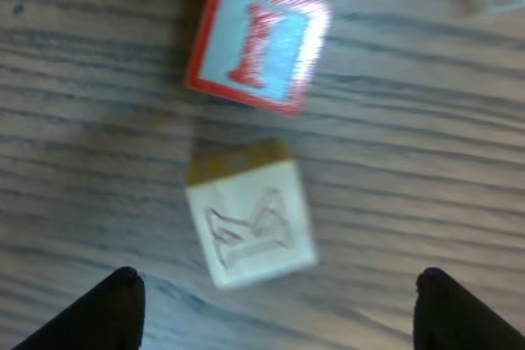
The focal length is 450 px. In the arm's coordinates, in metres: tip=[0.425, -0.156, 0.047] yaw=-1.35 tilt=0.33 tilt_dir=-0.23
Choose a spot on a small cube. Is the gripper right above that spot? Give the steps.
Small cube: at (245, 194)
Going straight down, the gripper lands at: (255, 247)
Gap right in the picture: about -0.002 m
Gap up in the picture: about 0.015 m
Picture right, in the arm's axes = (cos(yaw), sin(yaw)) = (cos(-1.35), sin(-1.35)) = (0.219, -0.976)
Picture up, in the arm's axes = (-sin(yaw), cos(yaw)) = (0.976, 0.219)
Move = gap right * picture right + gap up * picture up = -0.002 * (0.219, -0.976) + 0.015 * (0.976, 0.219) = (0.014, 0.005) m
Goal = tip + move = (0.425, -0.156) + (0.014, 0.005) = (0.439, -0.151) m
Length of the move = sqrt(0.014^2 + 0.005^2) = 0.015 m
Lined up (within 0.02 m)? 0.015 < 0.02, so yes
